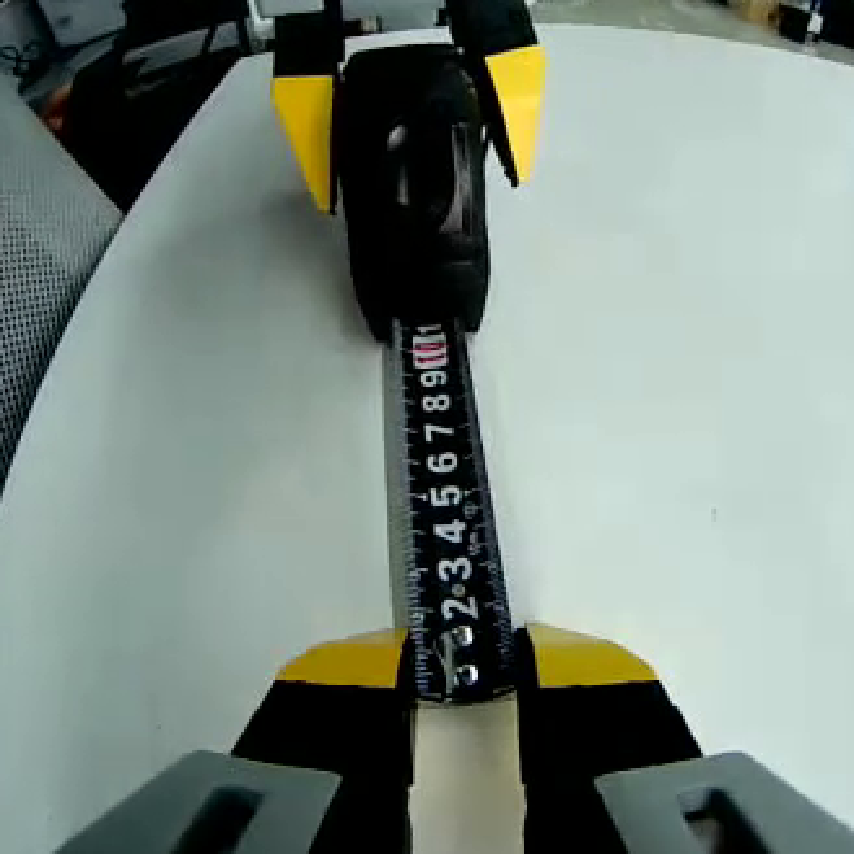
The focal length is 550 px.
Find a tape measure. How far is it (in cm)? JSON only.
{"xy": [450, 546], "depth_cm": 12.6}
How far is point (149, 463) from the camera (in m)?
0.160
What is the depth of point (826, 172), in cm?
27.2
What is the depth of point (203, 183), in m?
0.277
